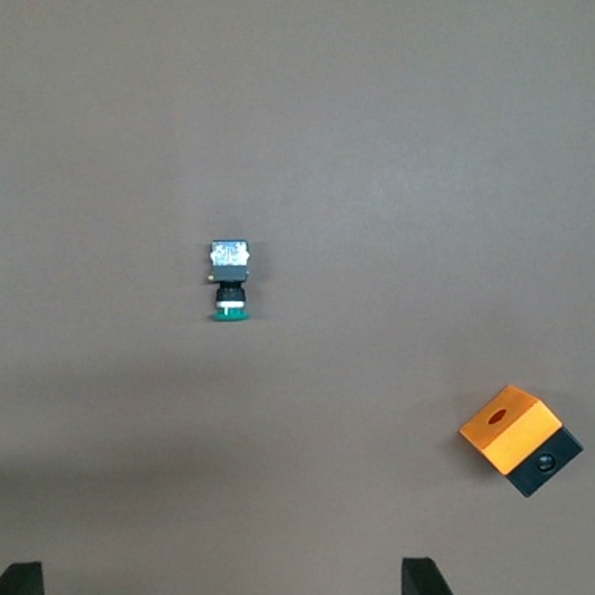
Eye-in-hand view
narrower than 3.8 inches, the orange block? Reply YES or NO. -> YES
